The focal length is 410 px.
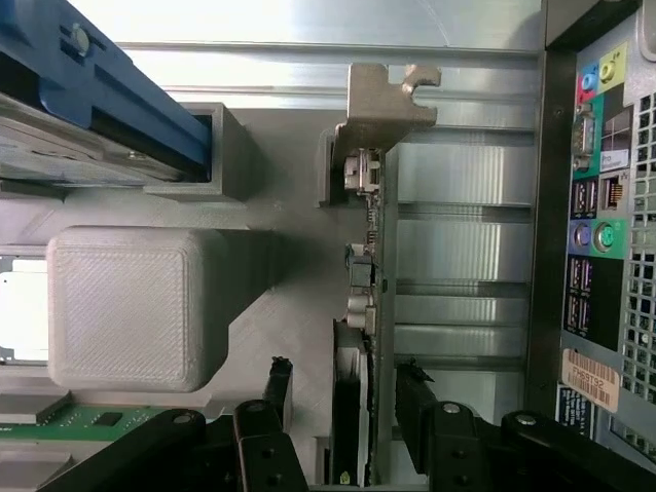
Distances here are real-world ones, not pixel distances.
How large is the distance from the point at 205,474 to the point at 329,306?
124 millimetres

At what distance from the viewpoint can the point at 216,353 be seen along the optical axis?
0.243 feet

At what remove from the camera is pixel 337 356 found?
0.454 ft

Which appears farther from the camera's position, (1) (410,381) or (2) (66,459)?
(2) (66,459)

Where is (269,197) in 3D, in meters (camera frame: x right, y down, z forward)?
(-0.029, -0.024, 0.206)

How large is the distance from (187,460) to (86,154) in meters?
0.087

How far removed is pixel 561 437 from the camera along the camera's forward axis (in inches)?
3.52

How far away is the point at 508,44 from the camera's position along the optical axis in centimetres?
20.7

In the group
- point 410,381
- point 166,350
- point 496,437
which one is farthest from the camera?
point 410,381

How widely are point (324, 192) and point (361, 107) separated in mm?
82

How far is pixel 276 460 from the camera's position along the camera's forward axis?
79mm

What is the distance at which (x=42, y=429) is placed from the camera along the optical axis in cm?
18.7

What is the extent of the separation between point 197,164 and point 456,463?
0.444 ft

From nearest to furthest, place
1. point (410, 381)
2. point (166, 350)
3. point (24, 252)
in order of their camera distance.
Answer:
point (166, 350) → point (410, 381) → point (24, 252)

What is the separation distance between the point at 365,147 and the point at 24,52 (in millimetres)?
82

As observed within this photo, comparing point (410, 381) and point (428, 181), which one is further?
point (428, 181)

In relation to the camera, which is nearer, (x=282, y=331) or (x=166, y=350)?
(x=166, y=350)

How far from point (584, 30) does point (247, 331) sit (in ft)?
0.681

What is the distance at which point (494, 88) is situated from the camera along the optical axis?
0.208 metres

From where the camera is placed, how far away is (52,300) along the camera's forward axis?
0.067 m

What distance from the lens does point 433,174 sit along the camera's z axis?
8.30 inches

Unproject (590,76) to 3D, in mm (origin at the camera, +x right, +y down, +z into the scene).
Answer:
(117, -75, 179)

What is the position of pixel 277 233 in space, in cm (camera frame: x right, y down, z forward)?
(-2.6, -0.6, 20.7)
